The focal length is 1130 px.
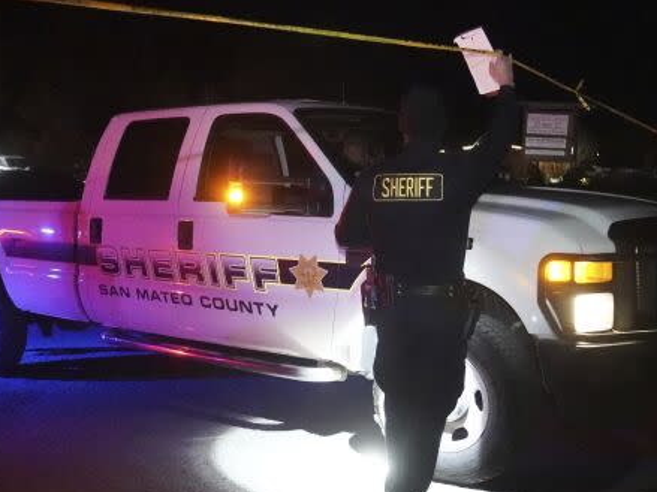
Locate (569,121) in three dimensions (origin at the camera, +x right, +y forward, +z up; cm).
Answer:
(298, 1386, 154)

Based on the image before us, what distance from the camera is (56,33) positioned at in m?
58.8

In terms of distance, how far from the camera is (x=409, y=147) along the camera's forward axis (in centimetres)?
482

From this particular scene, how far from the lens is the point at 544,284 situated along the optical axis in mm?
5270

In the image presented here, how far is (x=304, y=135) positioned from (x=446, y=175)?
1673mm

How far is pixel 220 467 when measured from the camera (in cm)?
596

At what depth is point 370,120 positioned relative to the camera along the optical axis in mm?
6686

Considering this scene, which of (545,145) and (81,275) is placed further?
(545,145)

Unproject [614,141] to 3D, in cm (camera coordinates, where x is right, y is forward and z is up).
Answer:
(1514, 5928, 555)

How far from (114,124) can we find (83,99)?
49.7 m

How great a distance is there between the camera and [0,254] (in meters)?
8.12

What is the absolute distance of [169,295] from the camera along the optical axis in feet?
22.7

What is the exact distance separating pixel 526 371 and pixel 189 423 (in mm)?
2429

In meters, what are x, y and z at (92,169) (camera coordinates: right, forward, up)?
(-1.56, 7.48, 0.50)

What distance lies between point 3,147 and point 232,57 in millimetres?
18371

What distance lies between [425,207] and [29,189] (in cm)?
524

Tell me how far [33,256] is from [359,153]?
9.43 feet

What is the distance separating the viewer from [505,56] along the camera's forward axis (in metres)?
5.20

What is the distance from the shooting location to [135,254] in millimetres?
7093

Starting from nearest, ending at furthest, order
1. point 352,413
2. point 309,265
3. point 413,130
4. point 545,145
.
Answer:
point 413,130 → point 309,265 → point 352,413 → point 545,145

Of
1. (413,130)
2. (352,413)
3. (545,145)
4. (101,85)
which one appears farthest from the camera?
(101,85)

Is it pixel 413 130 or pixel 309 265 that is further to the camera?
pixel 309 265

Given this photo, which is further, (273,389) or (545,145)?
(545,145)
